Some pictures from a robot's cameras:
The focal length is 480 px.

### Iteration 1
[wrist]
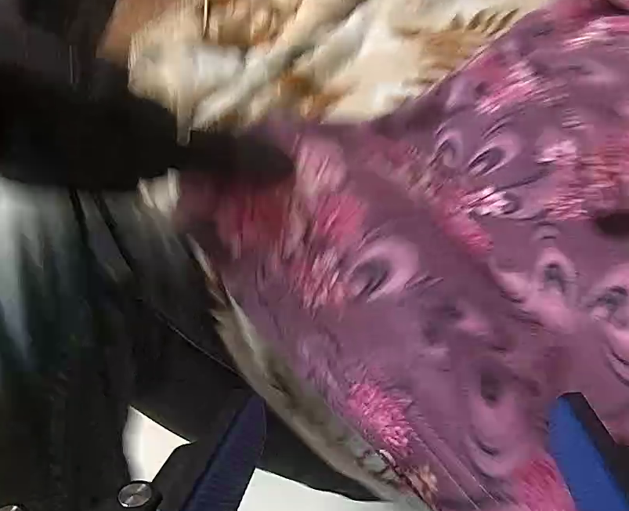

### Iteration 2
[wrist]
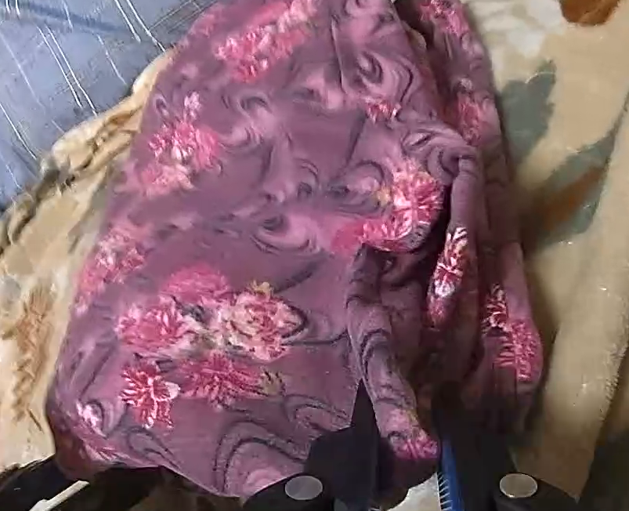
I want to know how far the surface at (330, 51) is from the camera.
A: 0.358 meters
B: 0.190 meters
B

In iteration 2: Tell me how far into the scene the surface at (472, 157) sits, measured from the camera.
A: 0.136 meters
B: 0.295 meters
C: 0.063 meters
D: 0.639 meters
A

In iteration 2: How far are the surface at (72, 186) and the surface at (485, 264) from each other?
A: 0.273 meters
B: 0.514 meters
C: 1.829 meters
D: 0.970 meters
B

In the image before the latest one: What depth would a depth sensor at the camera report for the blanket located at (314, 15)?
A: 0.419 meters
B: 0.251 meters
A

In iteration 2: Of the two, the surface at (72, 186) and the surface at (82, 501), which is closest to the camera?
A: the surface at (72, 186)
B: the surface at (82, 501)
B

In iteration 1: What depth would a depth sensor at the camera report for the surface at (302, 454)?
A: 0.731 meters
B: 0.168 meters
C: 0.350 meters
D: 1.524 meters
C

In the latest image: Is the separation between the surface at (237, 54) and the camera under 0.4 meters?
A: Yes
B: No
A

